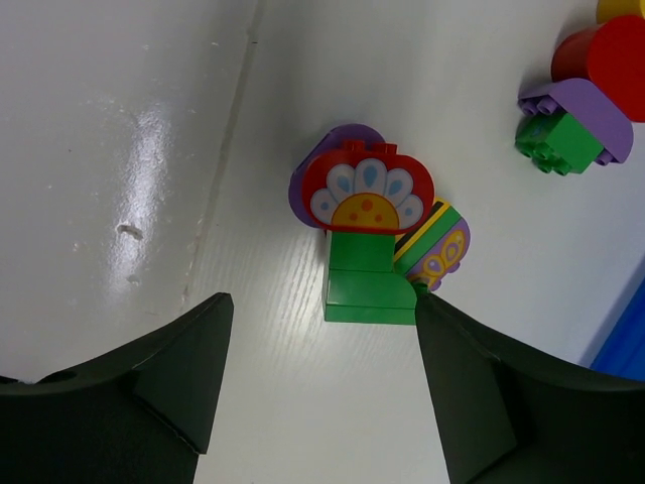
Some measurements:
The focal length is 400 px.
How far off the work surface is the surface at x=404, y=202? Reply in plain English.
Its height is 59 millimeters.
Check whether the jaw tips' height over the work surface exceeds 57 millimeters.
yes
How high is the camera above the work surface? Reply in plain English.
It's 242 millimeters up.
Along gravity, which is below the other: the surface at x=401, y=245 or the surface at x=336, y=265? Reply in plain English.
The surface at x=401, y=245 is lower.
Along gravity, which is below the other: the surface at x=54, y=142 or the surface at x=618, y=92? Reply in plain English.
It's the surface at x=54, y=142.
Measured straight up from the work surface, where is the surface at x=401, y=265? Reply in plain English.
Its height is 28 millimeters.
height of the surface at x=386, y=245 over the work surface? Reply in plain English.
Its height is 58 millimeters.
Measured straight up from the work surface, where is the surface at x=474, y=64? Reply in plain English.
It's 0 millimeters up.
